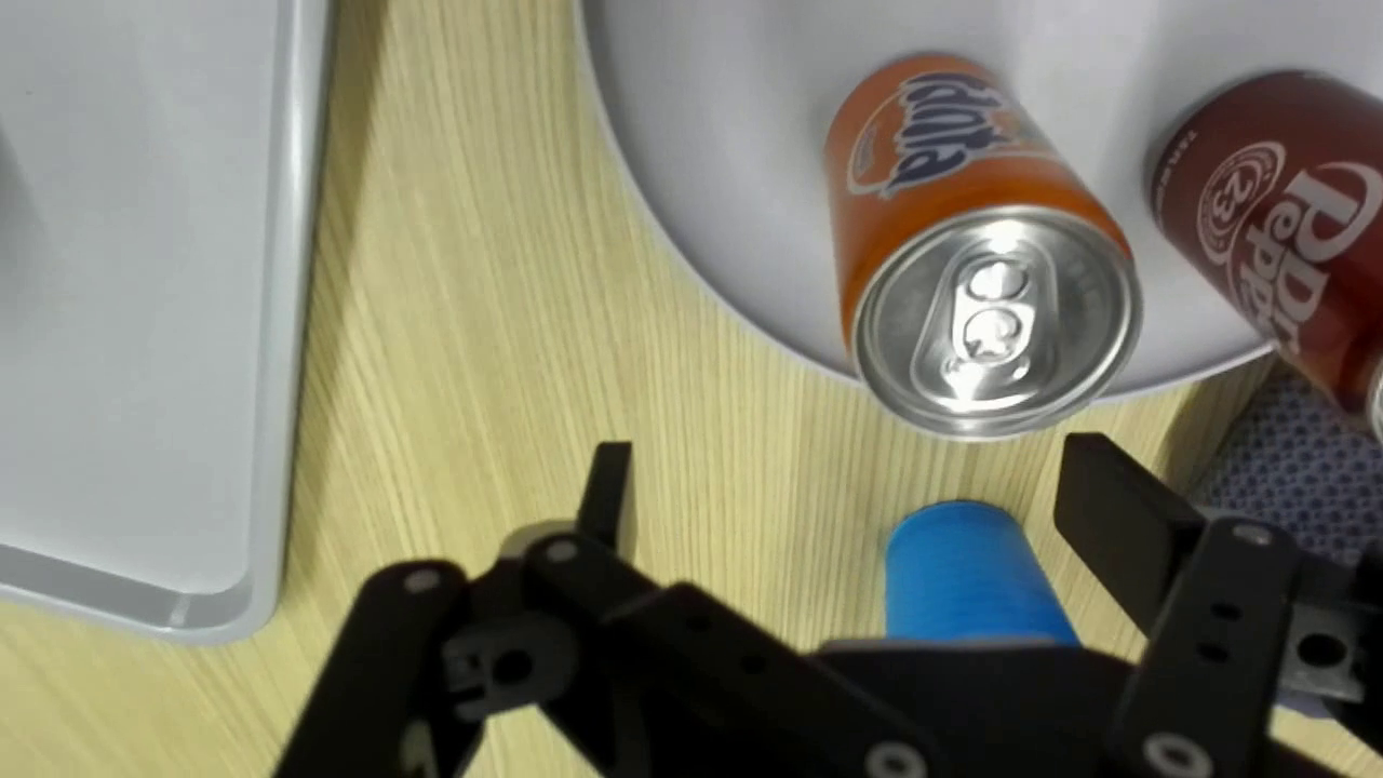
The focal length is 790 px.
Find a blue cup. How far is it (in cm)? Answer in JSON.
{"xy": [972, 572], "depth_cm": 28.3}
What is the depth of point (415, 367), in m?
0.300
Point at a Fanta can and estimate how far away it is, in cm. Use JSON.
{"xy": [930, 151], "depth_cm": 16.4}
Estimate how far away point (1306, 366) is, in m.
0.174
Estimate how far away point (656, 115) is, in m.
0.231
